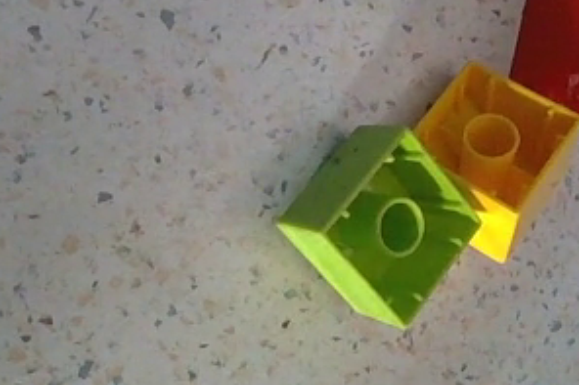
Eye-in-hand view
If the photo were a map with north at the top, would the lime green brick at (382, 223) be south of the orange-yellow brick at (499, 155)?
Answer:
yes
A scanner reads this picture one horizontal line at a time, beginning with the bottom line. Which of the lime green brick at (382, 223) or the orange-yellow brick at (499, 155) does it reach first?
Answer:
the lime green brick
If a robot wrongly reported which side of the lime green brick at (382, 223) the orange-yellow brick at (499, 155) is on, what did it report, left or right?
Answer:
left
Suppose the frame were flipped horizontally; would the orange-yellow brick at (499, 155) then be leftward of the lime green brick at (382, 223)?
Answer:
yes
